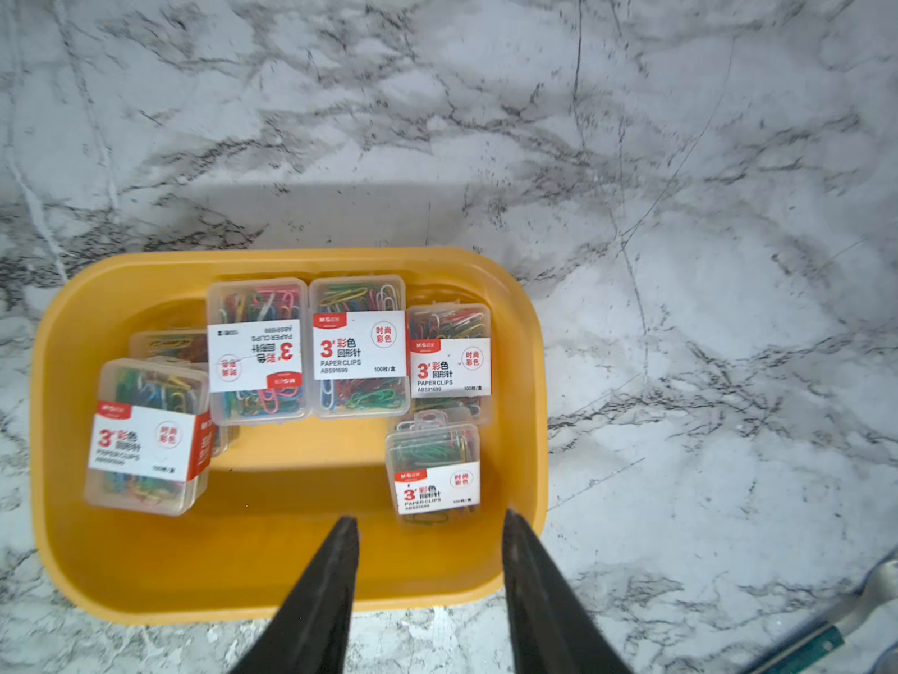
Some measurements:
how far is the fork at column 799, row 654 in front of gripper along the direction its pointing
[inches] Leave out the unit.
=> 3.0
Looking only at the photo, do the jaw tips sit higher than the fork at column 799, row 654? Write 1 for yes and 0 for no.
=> 1
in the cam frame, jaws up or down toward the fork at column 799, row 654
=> down
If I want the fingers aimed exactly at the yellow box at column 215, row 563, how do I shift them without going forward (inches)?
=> left by 4.7, then down by 4.5
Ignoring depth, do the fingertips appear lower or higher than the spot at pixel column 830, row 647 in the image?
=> higher
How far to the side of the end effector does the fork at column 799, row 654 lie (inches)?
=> right by 9.7
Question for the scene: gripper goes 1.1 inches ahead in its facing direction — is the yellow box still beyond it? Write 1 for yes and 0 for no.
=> 1
